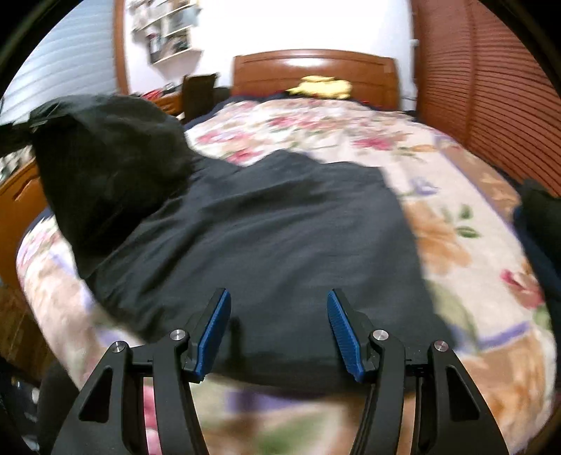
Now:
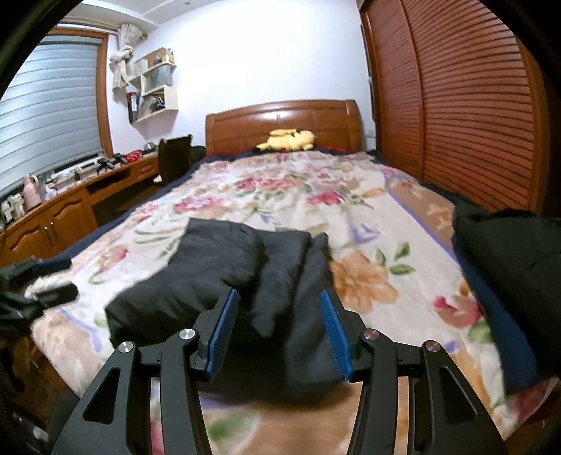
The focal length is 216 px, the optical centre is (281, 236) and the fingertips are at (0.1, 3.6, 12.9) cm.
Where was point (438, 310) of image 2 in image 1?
[508, 285]
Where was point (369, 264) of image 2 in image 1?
[436, 219]
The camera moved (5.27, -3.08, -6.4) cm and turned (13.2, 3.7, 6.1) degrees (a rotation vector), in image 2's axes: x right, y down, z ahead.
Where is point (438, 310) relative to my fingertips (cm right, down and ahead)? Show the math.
In image 1: (508, 285)
Lens distortion: too large to triangulate
Depth by eye ≈ 18.9 cm
Right of the camera ≈ 18.1 cm
Down from the camera ≈ 8.6 cm
From the fingertips = (right, down, depth) - fingertips = (18.1, 8.6, 18.9) - (0.1, 3.6, 12.9) = (18.0, 5.0, 6.0) cm
Would closing now pinch that exact spot? no
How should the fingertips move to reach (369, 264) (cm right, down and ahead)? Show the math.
In image 1: (436, 219)
Lens distortion: too large to triangulate
Depth by eye ≈ 29.4 cm
Right of the camera ≈ 12.8 cm
Down from the camera ≈ 4.1 cm
From the fingertips = (right, down, depth) - fingertips = (12.8, 4.1, 29.4) - (0.1, 3.6, 12.9) = (12.7, 0.5, 16.5) cm
Would closing now pinch that exact spot? no
